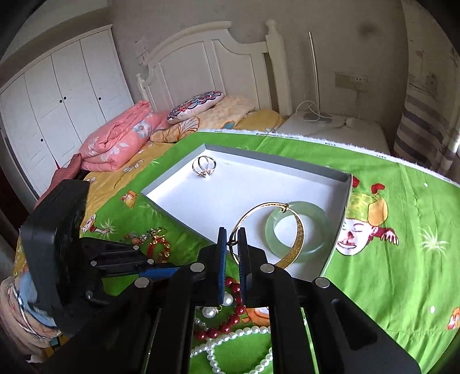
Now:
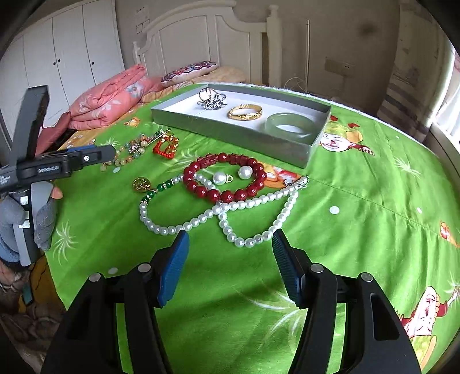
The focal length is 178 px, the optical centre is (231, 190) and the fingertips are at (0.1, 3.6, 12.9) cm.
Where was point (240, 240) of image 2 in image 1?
[223, 373]
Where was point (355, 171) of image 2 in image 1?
[369, 284]
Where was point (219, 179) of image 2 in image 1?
[207, 312]
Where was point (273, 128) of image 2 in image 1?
[275, 241]
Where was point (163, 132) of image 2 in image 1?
[154, 231]
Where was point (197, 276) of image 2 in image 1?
out of view
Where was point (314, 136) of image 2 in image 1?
[328, 248]
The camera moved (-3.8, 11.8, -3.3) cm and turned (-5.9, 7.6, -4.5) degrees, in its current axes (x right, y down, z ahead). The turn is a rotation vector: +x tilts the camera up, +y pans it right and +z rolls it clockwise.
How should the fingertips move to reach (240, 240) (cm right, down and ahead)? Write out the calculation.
In image 1: (223, 373)
Lens distortion: too large to triangulate
Estimated depth: about 13.6 cm
Right of the camera = (x - centre x) * depth / focal length = (240 - 231) * 13.6 / 178 = 0.7 cm
Down from the camera = (y - centre y) * depth / focal length = (240 - 190) * 13.6 / 178 = 3.8 cm
Offset = (right, down, depth) - fingertips = (0.7, 3.8, 13.6) - (0.1, 3.6, 12.9) = (0.6, 0.2, 0.7) cm
Would closing now pinch that exact spot? maybe
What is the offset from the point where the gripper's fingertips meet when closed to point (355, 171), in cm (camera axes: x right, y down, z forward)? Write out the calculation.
In image 1: (369, 284)
Lens distortion: too large to triangulate
Estimated depth: about 18.3 cm
Right of the camera: about 15.6 cm
Down from the camera: about -2.4 cm
Offset = (right, down, depth) - fingertips = (15.6, -2.4, 18.3) - (0.1, 3.6, 12.9) = (15.5, -6.0, 5.4) cm
Would closing now pinch that exact spot? no
